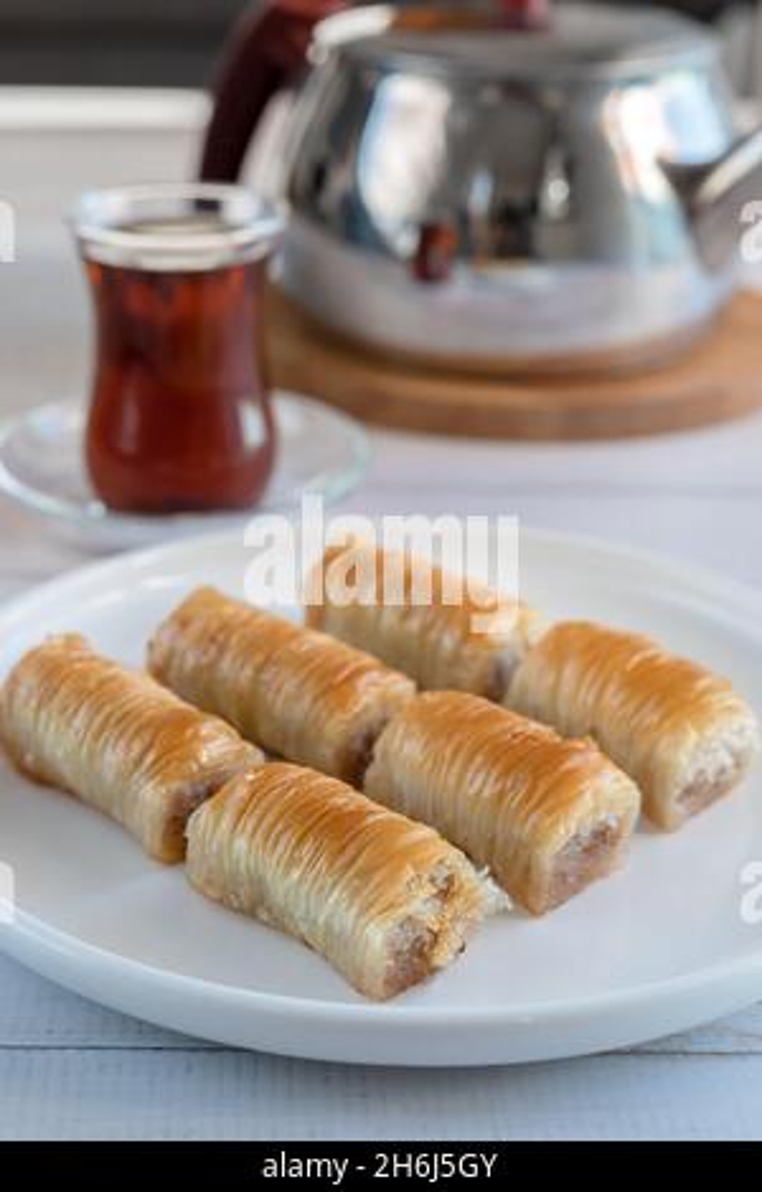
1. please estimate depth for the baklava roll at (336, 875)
It's roughly 48.7 cm from the lens.
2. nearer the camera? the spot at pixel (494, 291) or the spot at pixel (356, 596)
The closer one is the spot at pixel (356, 596).
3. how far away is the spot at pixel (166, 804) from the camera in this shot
51.2 cm from the camera.
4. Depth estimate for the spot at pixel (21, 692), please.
Depth: 54.5 cm.
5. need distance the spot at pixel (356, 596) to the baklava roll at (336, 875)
Roughly 10.8 cm.
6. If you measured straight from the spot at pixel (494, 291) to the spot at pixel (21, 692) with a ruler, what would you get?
Close to 21.9 cm.
